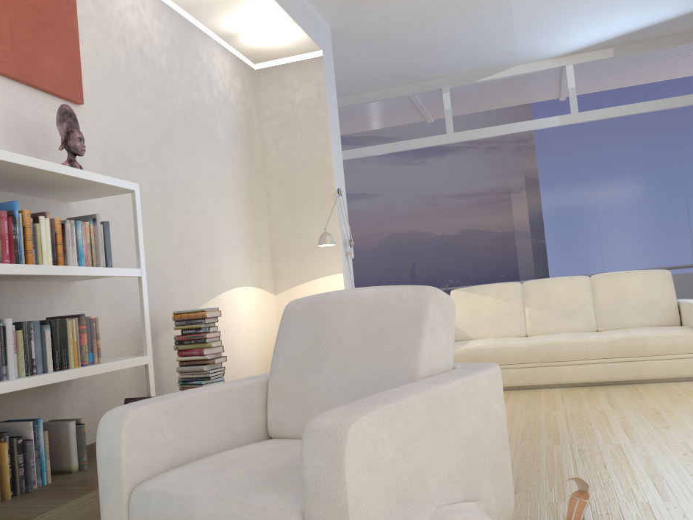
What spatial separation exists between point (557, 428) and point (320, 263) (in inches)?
121

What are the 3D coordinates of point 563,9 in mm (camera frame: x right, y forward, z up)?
(2215, 6684, 2560)

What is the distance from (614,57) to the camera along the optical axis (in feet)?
26.1

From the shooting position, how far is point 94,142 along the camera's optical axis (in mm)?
3947

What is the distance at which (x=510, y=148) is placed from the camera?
8.27 metres

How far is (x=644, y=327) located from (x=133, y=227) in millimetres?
3983

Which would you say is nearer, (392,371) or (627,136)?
(392,371)

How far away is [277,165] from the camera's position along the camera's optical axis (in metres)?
6.37

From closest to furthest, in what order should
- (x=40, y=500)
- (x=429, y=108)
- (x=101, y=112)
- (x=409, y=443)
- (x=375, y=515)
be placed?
(x=375, y=515) → (x=409, y=443) → (x=40, y=500) → (x=101, y=112) → (x=429, y=108)

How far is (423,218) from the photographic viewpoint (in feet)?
45.7

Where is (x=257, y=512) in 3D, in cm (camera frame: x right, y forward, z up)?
(-20, 149, -58)

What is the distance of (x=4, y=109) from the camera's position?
330 cm

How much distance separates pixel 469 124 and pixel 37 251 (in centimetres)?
1332

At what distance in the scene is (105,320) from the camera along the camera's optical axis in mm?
3858

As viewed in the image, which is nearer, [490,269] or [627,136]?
[627,136]

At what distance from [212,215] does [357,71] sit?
350 cm

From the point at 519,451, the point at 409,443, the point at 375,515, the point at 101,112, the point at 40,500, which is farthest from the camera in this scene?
the point at 101,112

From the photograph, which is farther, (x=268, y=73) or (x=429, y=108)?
(x=429, y=108)

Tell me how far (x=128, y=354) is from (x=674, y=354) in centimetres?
385

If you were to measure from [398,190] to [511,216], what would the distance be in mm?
2920

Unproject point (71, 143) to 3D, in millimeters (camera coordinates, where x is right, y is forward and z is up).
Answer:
(-1401, 3335, 595)

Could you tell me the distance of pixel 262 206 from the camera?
6283 millimetres

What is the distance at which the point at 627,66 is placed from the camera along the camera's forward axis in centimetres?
843
